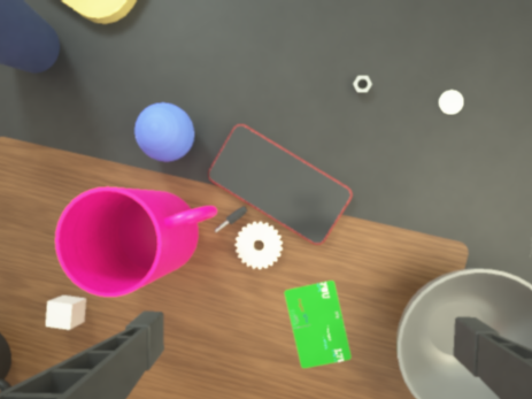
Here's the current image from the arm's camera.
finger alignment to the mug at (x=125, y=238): Left 7.0 inches / up 0.0 inches
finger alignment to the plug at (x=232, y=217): Left 2.4 inches / up 0.9 inches
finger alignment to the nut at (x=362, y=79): Right 2.9 inches / up 6.5 inches
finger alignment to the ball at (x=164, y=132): Left 4.7 inches / up 4.2 inches
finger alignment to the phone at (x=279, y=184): Left 0.4 inches / up 2.3 inches
